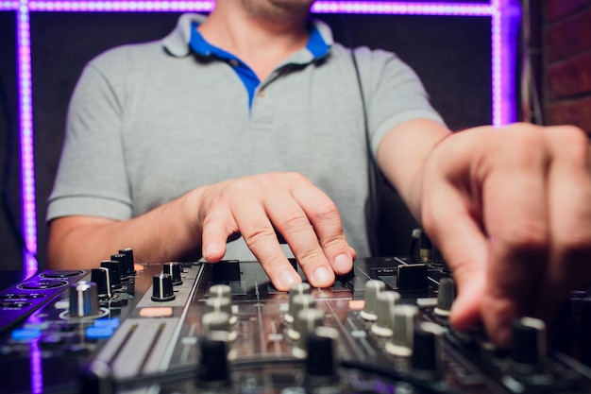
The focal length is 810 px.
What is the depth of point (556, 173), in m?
0.625
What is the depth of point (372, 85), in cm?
116.0
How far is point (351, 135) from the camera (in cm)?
112.8
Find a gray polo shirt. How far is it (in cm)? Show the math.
Position in the image: (217, 128)
Edge pixels: (64, 145), (430, 108)
Apparent span = √((430 - 64)² + (145 - 108)²) = 368 px
Real span ≈ 50.0 cm
Distance = focal length · real span / apparent span = 810 · 50.0 / 368 = 110.1 cm
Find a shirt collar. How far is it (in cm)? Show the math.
Position in the image: (300, 57)
Edge pixels: (166, 36), (330, 43)
Apparent span = √((330 - 166)² + (43 - 36)²) = 164 px
Real span ≈ 23.4 cm
Distance = focal length · real span / apparent span = 810 · 23.4 / 164 = 115.6 cm
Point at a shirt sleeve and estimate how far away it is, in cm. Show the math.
Position in the image: (93, 146)
Edge pixels: (86, 214), (105, 54)
Apparent span = √((105 - 86)² + (214 - 54)²) = 161 px
Real span ≈ 21.5 cm
Distance = focal length · real span / apparent span = 810 · 21.5 / 161 = 108.2 cm
